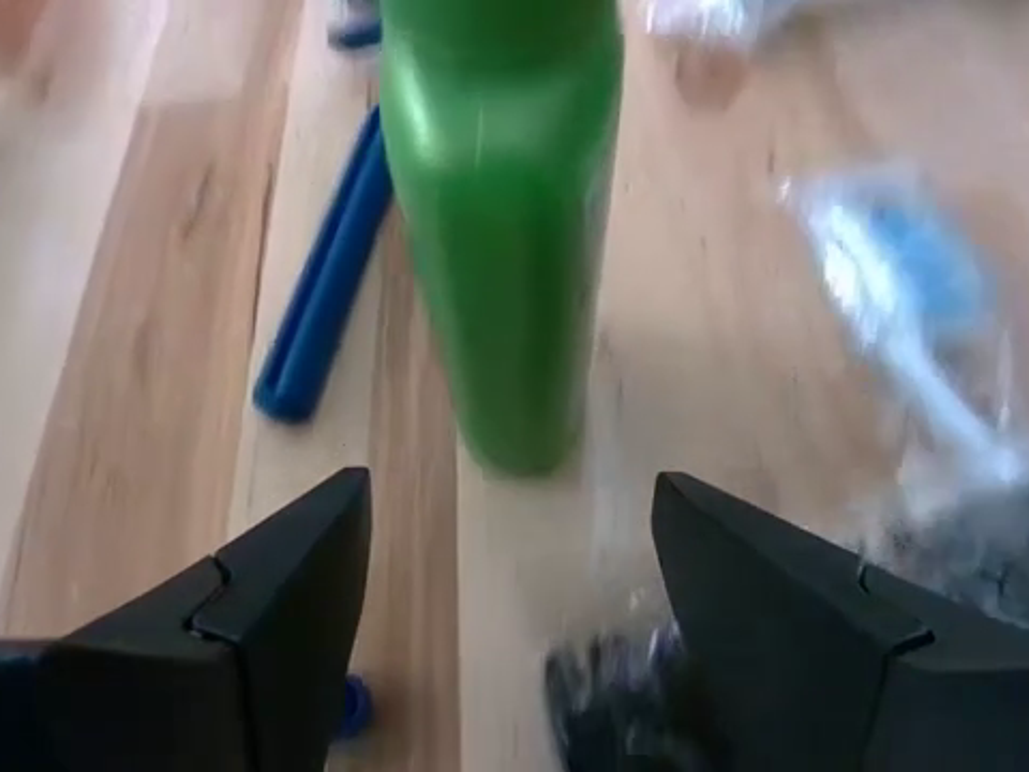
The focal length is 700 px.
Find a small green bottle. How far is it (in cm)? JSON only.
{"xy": [500, 215], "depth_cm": 6.9}
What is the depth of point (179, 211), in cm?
17.4
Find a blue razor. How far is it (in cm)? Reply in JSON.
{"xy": [324, 271], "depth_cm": 15.4}
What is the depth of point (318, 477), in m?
0.136
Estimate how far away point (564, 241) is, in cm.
7.4
